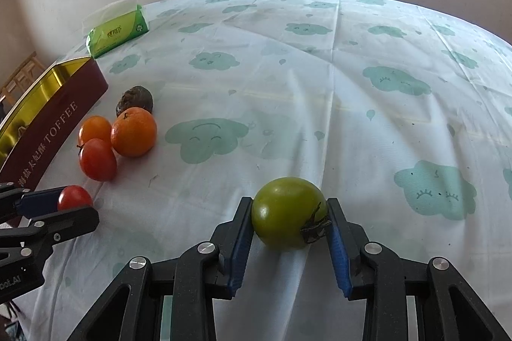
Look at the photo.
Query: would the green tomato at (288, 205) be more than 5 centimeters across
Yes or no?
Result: No
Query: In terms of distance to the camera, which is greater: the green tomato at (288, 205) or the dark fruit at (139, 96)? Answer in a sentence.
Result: The dark fruit is more distant.
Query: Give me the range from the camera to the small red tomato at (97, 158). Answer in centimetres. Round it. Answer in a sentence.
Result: That's 13 centimeters.
